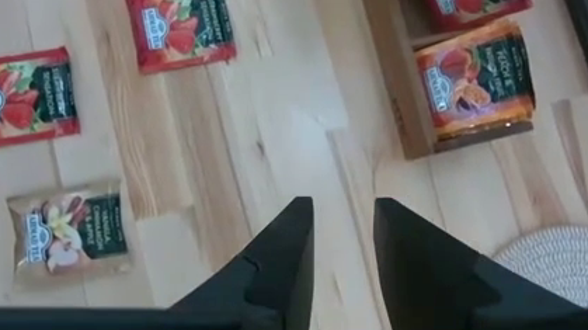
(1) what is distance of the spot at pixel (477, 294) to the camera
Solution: 0.063 m
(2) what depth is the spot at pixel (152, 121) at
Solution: 0.343 m
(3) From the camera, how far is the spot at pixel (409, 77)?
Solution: 0.326 m
